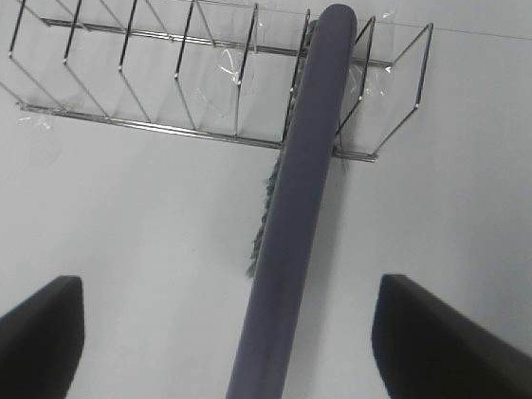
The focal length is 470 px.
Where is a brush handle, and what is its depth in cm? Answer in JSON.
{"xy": [254, 391], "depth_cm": 24.6}
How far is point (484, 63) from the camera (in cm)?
39.0
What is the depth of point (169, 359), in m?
0.369
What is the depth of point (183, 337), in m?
0.371
